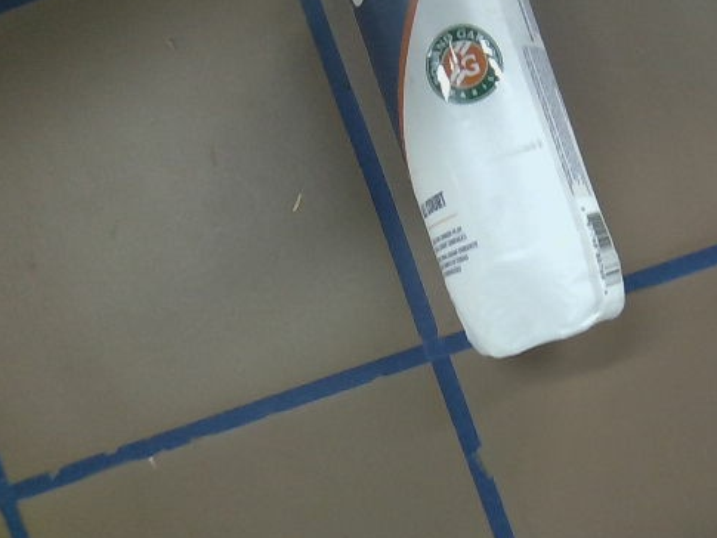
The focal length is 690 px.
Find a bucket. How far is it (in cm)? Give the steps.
Location: (491, 158)
Edge pixels: (408, 167), (566, 112)
Size in pixels = √((566 − 408)² + (167 − 112)²) = 167 px
Real size ≈ 7.4 cm
Depth = focal length × real size / size in pixels = 690 × 7.4 / 167 = 30.6 cm
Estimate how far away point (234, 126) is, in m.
0.372
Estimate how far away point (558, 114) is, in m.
0.297
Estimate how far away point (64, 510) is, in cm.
38.6
